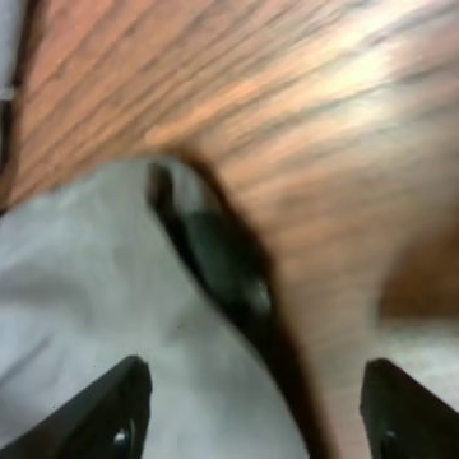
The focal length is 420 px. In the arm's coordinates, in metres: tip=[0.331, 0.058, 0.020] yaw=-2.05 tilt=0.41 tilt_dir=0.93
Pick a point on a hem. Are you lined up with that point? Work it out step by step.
Hem: pixel (218, 262)
Going straight down, the gripper lands at: (296, 312)
Offset right in the image ≈ -0.022 m
Offset up in the image ≈ 0.014 m
Image right, in the arm's axes = (cos(yaw), sin(yaw)) = (cos(-2.05), sin(-2.05)) = (-0.461, -0.887)
Image up, in the arm's axes = (-sin(yaw), cos(yaw)) = (0.887, -0.461)
Move = offset right · image right + offset up · image up = -0.022 · (-0.461, -0.887) + 0.014 · (0.887, -0.461) = (0.023, 0.013) m
New position = tip + move = (0.331, 0.058) + (0.023, 0.013) = (0.354, 0.071) m
Distance to move = √(0.023² + 0.013²) = 0.026 m
Lined up (within 0.02 m)? 0.026 ≥ 0.02, so no
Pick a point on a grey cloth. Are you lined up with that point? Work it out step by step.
Grey cloth: pixel (69, 293)
Going straight down, the gripper lands at: (296, 312)
Offset right in the image ≈ -0.082 m
Offset up in the image ≈ -0.009 m, ignoring height (the point only appears above the landing spot because of the viewpoint)
Image right, in the arm's axes = (cos(yaw), sin(yaw)) = (cos(-2.05), sin(-2.05)) = (-0.461, -0.887)
Image up, in the arm's axes = (-sin(yaw), cos(yaw)) = (0.887, -0.461)
Move = offset right · image right + offset up · image up = -0.082 · (-0.461, -0.887) + (-0.009) · (0.887, -0.461) = (0.030, 0.077) m
New position = tip + move = (0.331, 0.058) + (0.030, 0.077) = (0.361, 0.135) m
Distance to move = √(0.030² + 0.077²) = 0.083 m
Lined up (within 0.02 m)? 0.083 ≥ 0.02, so no
